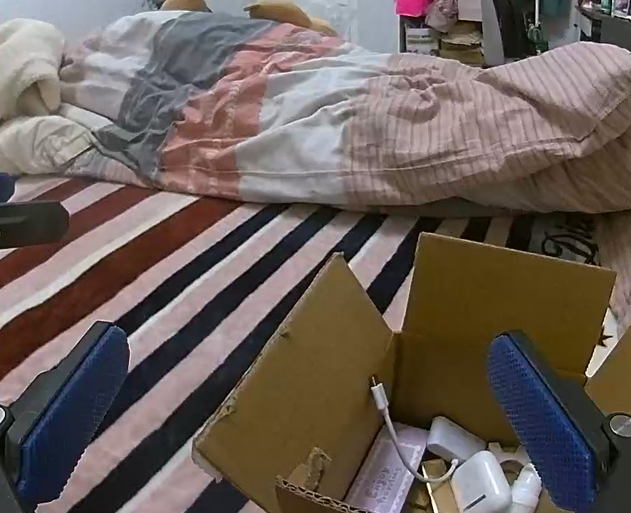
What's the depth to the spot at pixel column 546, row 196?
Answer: around 0.488 m
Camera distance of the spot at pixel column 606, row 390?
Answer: around 0.193 m
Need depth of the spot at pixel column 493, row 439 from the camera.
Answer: around 0.289 m
